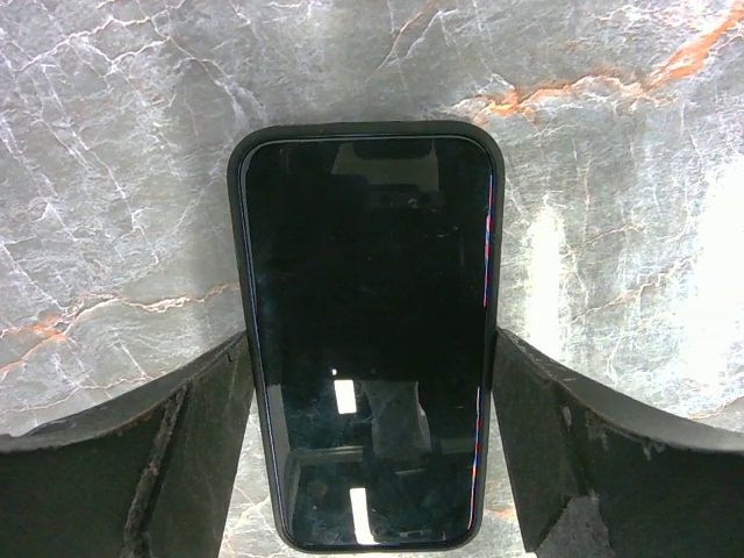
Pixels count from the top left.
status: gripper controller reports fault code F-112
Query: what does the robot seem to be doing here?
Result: gripping or picking up a phone
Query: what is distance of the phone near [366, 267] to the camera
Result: About 13.4 centimetres from the camera.
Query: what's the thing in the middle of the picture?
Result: a black smartphone
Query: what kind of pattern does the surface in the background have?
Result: it's grey and marble-like, with thin white veins and some orange-brown streaks.
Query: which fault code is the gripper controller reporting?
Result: F-112
